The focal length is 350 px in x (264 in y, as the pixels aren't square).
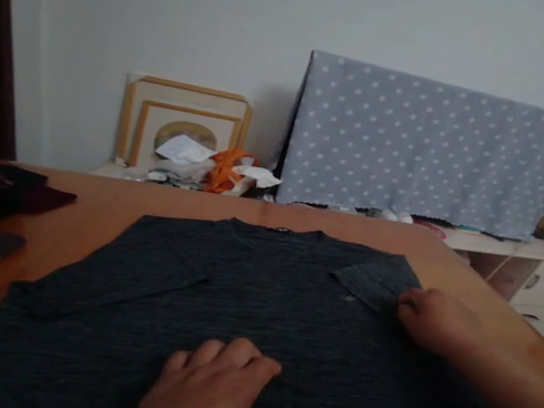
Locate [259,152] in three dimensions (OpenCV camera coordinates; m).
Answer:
(-0.048, -0.291, 1.491)

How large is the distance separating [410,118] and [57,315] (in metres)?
1.29

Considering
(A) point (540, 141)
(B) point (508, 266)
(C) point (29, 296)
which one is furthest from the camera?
(B) point (508, 266)

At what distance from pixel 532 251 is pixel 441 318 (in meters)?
1.57

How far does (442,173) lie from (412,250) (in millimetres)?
871

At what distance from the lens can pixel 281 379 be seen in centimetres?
37.7

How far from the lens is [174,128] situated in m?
1.53

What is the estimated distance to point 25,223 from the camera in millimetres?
599

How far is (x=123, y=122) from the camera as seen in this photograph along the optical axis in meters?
1.54

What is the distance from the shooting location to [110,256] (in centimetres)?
54.1

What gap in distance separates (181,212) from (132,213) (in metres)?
0.09

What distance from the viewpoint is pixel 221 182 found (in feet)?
4.43

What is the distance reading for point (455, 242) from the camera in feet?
5.04

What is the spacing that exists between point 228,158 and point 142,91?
507 millimetres

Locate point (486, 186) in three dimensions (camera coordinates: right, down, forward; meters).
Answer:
(0.956, -0.105, 1.477)

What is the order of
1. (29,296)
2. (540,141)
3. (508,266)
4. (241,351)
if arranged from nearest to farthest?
(241,351) < (29,296) < (540,141) < (508,266)

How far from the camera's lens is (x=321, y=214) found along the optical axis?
85.6 centimetres

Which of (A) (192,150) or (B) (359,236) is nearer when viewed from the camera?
(B) (359,236)

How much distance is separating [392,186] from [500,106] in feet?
1.93

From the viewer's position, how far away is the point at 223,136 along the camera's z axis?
151.1cm

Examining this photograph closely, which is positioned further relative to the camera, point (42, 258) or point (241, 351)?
point (42, 258)

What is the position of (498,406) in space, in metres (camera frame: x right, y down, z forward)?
(0.200, 0.237, 0.304)

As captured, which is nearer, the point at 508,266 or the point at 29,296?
the point at 29,296
